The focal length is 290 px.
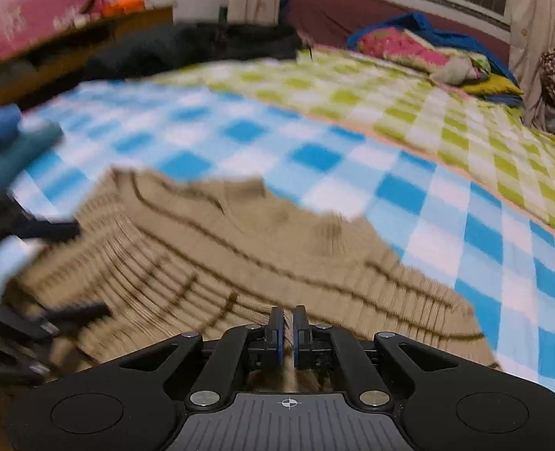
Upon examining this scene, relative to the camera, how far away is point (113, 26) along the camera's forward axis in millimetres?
934

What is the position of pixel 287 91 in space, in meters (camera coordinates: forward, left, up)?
(0.527, -0.017, 0.264)

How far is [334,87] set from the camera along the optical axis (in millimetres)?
567

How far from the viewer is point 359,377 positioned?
0.200ft

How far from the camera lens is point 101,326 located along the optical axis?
0.159 metres

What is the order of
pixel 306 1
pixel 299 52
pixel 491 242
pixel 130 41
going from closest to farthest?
pixel 491 242 → pixel 130 41 → pixel 299 52 → pixel 306 1

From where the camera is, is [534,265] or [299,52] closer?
[534,265]

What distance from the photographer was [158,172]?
0.285 m

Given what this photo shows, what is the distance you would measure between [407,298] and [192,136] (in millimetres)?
327

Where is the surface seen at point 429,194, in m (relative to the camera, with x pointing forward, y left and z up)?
(0.311, -0.180, 0.040)

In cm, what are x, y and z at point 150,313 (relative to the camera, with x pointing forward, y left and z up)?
(17.6, 8.6, -5.8)

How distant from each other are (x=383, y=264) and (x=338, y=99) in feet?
1.327

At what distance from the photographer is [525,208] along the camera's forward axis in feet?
1.057

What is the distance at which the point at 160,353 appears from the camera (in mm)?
72

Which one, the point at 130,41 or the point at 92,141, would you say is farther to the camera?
the point at 130,41

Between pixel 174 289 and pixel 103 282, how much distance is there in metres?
0.056

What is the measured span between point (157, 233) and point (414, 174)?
0.305m

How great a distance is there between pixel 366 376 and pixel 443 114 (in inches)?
26.26

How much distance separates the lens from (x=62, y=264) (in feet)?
0.580

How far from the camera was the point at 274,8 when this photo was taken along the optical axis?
5.740ft

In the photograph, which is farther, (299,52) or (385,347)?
(299,52)

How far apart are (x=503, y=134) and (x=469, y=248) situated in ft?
1.724

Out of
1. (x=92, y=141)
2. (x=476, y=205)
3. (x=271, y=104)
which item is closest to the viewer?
(x=476, y=205)
